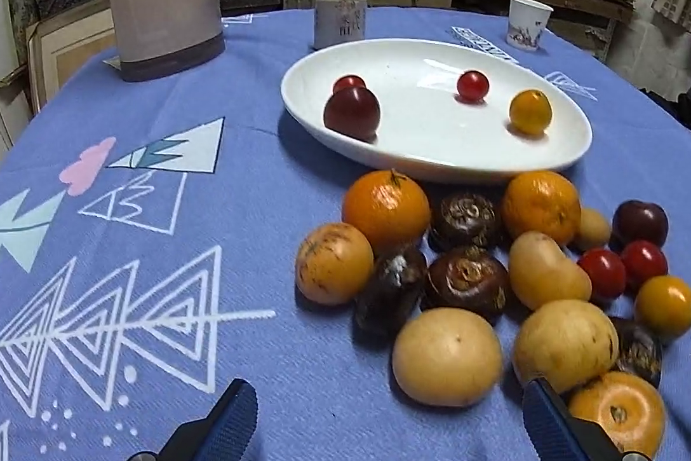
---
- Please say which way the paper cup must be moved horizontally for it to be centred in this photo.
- Left.
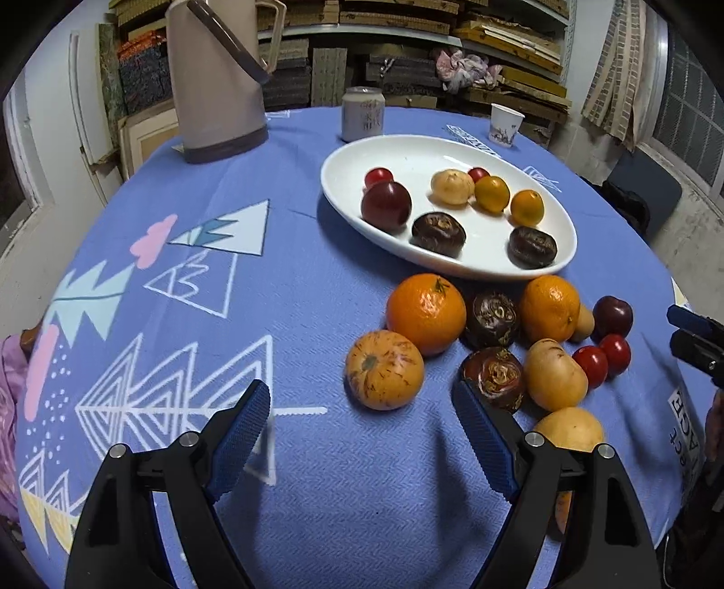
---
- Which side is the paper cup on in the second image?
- Right.
